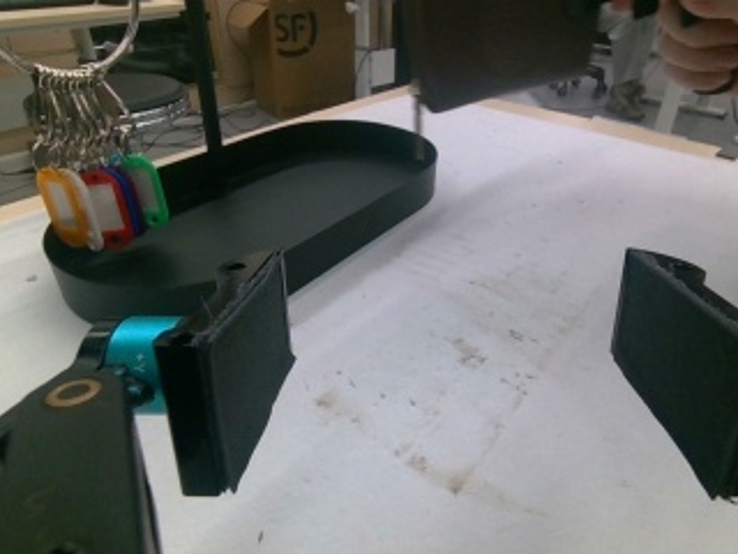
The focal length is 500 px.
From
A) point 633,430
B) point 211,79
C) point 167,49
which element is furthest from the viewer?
point 167,49

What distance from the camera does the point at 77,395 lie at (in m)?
0.069

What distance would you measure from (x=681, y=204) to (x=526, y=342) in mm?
243

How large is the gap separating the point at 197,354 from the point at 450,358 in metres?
0.191

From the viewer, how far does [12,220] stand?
373 millimetres

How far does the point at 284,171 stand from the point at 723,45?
329 mm

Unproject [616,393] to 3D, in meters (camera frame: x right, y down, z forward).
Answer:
(0.117, 0.055, 0.227)

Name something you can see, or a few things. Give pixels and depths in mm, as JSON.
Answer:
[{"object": "pouch", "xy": [496, 54], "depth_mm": 240}]

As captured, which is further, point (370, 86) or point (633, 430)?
point (370, 86)

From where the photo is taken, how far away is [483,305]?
0.284 meters

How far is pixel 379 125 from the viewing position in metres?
0.461

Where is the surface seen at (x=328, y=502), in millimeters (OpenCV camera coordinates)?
(-15, 84, 188)

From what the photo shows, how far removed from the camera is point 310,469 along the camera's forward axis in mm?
199

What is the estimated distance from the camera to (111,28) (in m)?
1.823

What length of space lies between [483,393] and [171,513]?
0.443ft

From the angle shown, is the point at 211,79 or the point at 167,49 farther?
the point at 167,49

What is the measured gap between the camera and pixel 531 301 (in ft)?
0.944

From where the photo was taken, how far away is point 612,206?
0.391 metres
